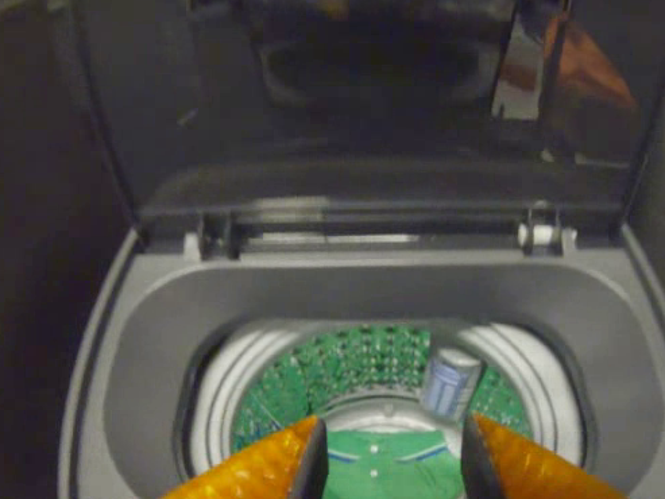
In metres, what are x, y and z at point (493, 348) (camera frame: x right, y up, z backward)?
(0.125, -0.091, -0.320)

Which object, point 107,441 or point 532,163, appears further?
point 532,163

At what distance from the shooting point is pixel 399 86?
23.2 cm

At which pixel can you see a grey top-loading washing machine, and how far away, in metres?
[138,395], 0.267 metres

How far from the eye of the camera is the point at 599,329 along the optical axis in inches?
10.24

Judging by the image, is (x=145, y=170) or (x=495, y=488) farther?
(x=145, y=170)

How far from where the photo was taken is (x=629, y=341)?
0.771 feet

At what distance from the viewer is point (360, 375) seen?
0.352m

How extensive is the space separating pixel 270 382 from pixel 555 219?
0.263 m

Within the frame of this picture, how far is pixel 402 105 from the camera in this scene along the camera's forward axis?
24.3cm

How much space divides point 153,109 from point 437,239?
0.718 feet

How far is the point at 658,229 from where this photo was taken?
55.5 centimetres

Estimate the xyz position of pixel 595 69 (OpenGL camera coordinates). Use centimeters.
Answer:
(15.1, 12.6, -20.3)

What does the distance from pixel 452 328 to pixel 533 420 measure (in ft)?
0.350

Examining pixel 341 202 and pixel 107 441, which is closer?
pixel 107 441

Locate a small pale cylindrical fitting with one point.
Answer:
(452, 382)

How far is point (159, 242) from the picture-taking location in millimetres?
323

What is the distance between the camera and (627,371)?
232mm

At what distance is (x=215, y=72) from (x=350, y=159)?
0.109 m

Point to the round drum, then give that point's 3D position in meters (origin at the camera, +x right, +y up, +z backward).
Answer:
(337, 368), at (0.002, -0.113, -0.350)
